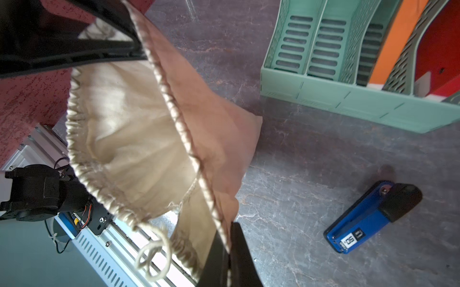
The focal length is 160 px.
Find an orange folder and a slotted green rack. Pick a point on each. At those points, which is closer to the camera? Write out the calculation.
Orange folder: at (387, 63), depth ≈ 22.3 cm
Slotted green rack: at (310, 21), depth ≈ 42.9 cm
Comparison: 22.3 < 42.9
Closer to the camera: orange folder
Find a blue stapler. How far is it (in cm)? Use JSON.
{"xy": [390, 198], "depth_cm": 25.2}
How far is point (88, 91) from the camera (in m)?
0.118
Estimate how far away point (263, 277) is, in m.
0.295
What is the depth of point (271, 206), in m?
0.326
